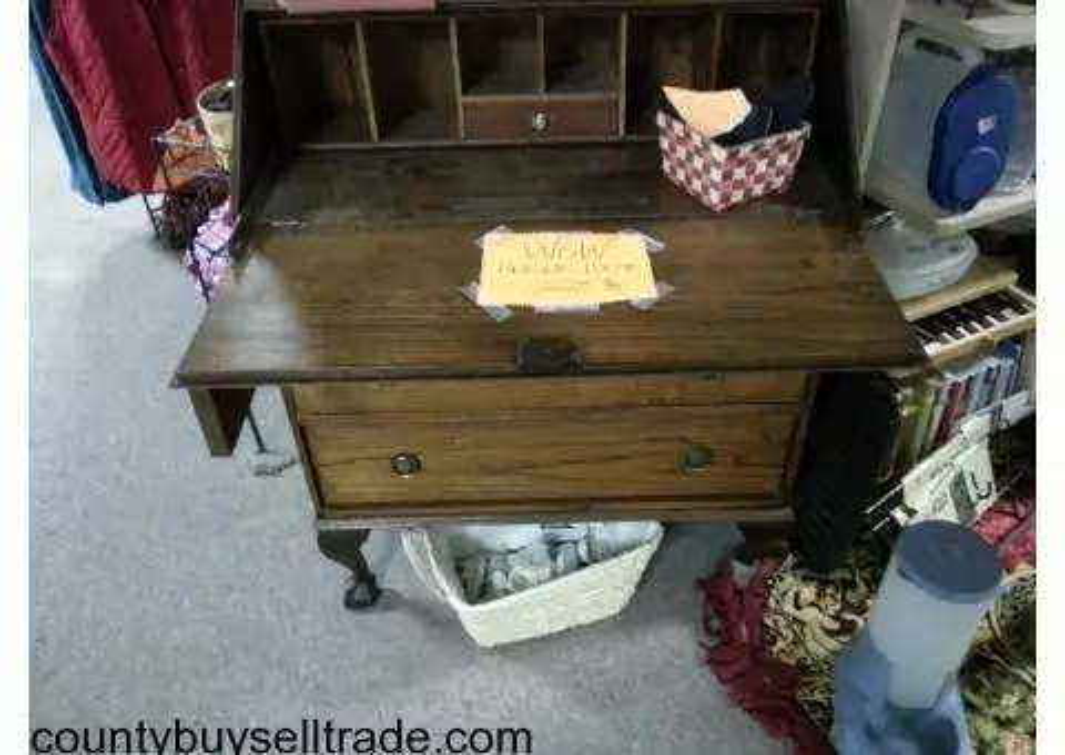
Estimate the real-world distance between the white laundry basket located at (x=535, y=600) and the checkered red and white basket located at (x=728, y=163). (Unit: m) 0.67
